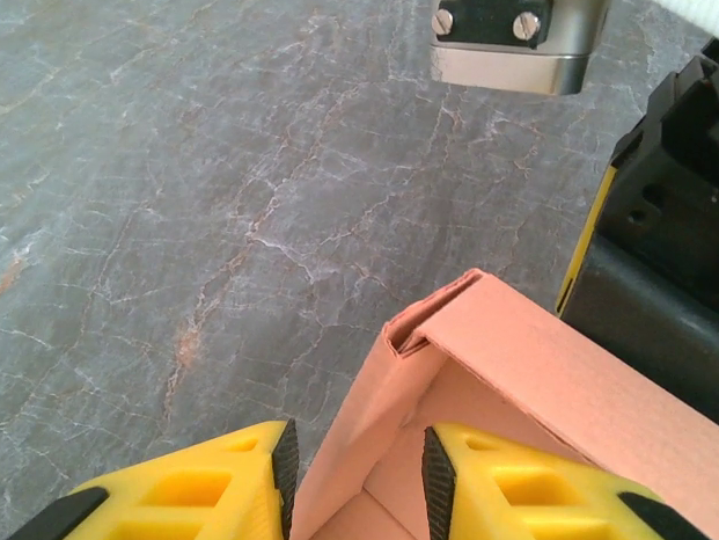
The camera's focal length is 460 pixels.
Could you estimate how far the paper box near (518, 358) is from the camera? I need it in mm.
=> 82 millimeters.
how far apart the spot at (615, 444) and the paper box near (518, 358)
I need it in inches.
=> That's roughly 0.8 inches.
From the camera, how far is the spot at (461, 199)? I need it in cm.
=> Estimated at 23.8 centimeters.
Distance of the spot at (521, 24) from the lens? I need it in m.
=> It's roughly 0.102 meters from the lens.
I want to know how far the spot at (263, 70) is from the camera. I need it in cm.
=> 29.8 centimeters.
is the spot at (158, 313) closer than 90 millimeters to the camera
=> no
